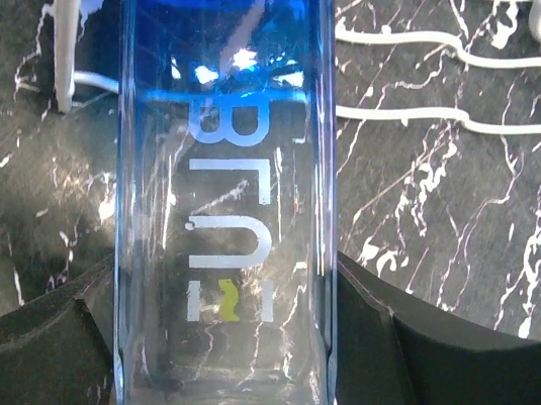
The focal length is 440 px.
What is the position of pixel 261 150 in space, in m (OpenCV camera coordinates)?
(-0.003, -0.014, 0.120)

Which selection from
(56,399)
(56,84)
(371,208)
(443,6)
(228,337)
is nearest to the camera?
(56,399)

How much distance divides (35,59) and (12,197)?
54mm

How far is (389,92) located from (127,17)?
15.8 cm

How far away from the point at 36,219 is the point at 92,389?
8.4 centimetres

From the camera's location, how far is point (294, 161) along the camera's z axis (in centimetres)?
12.1

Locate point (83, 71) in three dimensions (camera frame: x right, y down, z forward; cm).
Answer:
(-7.4, -5.2, 16.7)

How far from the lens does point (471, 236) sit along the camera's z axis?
26.2 cm

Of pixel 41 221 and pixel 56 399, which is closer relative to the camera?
pixel 56 399

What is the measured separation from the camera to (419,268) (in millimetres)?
243

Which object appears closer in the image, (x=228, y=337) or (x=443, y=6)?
(x=228, y=337)

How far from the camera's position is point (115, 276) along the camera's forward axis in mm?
114

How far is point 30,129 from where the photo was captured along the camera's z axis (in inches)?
6.21

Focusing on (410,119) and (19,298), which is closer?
(19,298)

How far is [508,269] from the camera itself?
10.85 inches

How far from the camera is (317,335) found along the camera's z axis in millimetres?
118

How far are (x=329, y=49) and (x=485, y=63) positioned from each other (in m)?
0.190

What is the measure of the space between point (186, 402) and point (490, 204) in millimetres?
226

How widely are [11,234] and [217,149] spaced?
3.62 inches

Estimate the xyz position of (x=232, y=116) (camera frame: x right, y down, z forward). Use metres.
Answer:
(-0.011, -0.023, 0.120)

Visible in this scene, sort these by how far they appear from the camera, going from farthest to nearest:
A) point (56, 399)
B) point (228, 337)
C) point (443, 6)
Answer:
point (443, 6), point (228, 337), point (56, 399)

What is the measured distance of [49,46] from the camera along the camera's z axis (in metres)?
0.162

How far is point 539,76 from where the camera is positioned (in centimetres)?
29.6
